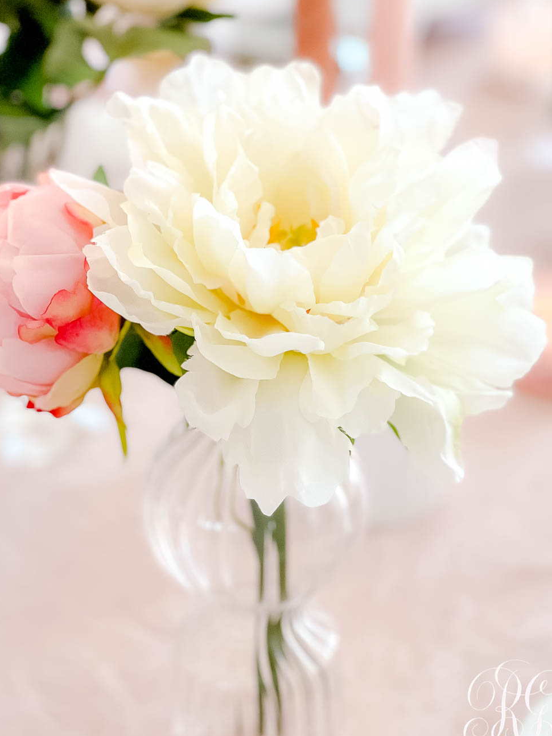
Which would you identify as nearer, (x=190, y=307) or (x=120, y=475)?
(x=190, y=307)

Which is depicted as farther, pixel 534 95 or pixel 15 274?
pixel 534 95

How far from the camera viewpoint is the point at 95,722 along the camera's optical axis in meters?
0.42

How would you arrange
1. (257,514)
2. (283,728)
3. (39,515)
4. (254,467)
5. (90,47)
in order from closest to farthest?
1. (254,467)
2. (257,514)
3. (283,728)
4. (39,515)
5. (90,47)

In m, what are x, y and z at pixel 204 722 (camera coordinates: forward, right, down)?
(0.41, -0.03, 0.15)

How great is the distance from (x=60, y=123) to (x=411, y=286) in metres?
0.31

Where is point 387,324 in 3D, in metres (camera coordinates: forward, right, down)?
(0.28, 0.03, -0.01)

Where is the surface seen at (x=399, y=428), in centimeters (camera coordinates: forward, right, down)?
(29, 4, 2)

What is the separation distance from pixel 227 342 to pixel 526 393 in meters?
0.39

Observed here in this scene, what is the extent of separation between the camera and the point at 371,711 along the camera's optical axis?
0.43 m

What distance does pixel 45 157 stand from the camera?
550mm

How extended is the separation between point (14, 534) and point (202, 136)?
31cm

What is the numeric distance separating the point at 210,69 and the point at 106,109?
0.04m

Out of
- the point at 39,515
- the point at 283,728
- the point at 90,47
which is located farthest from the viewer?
the point at 90,47

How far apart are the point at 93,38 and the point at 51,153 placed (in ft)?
0.32

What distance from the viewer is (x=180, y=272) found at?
270 mm

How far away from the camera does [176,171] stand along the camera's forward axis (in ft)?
0.93

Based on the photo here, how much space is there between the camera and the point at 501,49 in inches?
39.5

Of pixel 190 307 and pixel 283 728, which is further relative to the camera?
pixel 283 728

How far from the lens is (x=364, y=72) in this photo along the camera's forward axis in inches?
26.5

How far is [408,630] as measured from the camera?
47 cm

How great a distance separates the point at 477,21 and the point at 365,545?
0.75 m

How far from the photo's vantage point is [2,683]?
44 cm
